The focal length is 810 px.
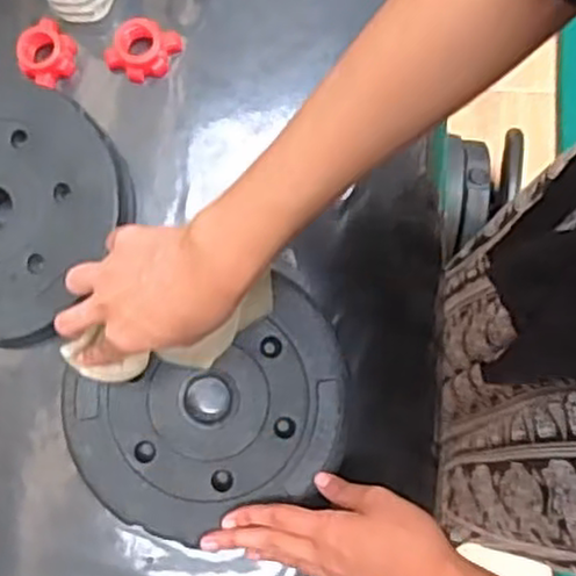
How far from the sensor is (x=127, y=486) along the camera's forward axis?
20.59 inches

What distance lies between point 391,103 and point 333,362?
0.226m

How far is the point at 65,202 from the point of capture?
553 mm

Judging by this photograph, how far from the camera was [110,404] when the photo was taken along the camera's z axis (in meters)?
0.526

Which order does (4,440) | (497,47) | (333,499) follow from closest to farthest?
(497,47) < (333,499) < (4,440)

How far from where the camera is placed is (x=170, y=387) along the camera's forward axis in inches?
20.94

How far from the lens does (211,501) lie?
0.526 meters

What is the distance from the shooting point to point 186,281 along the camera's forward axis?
41.8 cm

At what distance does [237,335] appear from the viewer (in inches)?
20.98

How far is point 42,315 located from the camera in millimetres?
542

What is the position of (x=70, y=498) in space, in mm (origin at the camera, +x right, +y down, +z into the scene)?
(-154, 149, 562)

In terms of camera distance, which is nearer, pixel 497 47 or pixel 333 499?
pixel 497 47

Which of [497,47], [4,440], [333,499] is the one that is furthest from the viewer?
[4,440]

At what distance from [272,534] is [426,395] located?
225 mm

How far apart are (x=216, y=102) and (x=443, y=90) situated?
0.871ft

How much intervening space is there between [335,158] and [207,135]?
0.229 metres

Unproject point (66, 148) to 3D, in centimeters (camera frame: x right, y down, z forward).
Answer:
(-15.5, -9.7, 55.5)

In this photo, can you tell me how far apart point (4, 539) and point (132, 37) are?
1.198ft

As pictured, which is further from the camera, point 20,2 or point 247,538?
point 20,2

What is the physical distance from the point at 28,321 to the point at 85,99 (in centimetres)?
17.8

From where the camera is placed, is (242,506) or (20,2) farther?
(20,2)

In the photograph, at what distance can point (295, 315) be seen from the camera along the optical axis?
0.542 metres

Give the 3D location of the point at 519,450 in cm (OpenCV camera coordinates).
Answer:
(17.8, 12.5, 63.1)
